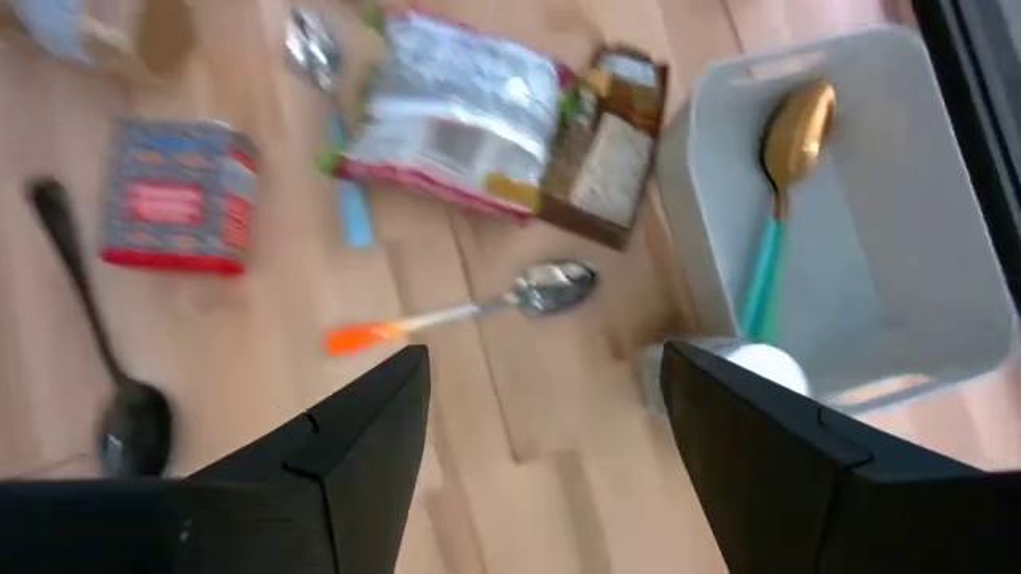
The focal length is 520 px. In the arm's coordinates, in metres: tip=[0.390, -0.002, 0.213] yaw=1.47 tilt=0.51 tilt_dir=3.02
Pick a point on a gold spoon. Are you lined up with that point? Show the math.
Gold spoon: at (800, 126)
Going straight down, the gripper lands at: (519, 366)
Offset right in the image ≈ 0.172 m
Offset up in the image ≈ 0.147 m
Image right, in the arm's axes = (cos(yaw), sin(yaw)) = (cos(1.47), sin(1.47)) = (0.101, 0.995)
Image up, in the arm's axes = (-sin(yaw), cos(yaw)) = (-0.995, 0.101)
Move = offset right * image right + offset up * image up = 0.172 * (0.101, 0.995) + 0.147 * (-0.995, 0.101) = (-0.129, 0.186) m
Goal = tip + move = (0.390, -0.002) + (-0.129, 0.186) = (0.261, 0.184) m
Length of the move = sqrt((-0.129)^2 + 0.186^2) = 0.226 m
Lined up (within 0.02 m)? 0.226 >= 0.02, so no
